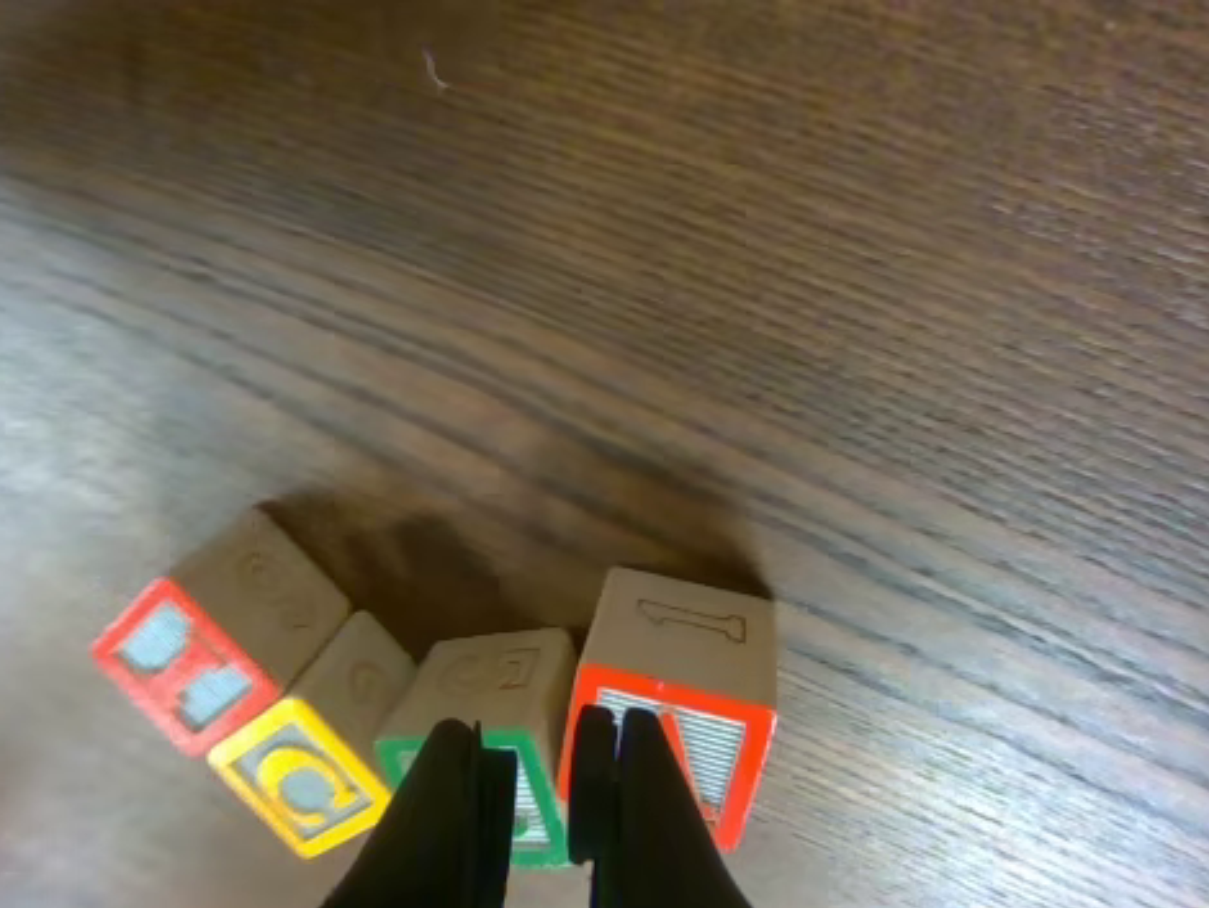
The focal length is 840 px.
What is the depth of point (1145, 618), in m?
0.130
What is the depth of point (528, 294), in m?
0.139
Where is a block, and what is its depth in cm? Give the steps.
Position in the image: (680, 659)
Opposite edges: (576, 673), (773, 734)
Apparent size = sqrt((773 - 576)^2 + (734 - 673)^2) = 206 px
Real size: about 3.0 cm
Depth = focal length * real size / apparent size = 840 * 3.0 / 206 = 12.2 cm
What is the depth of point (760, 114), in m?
0.120
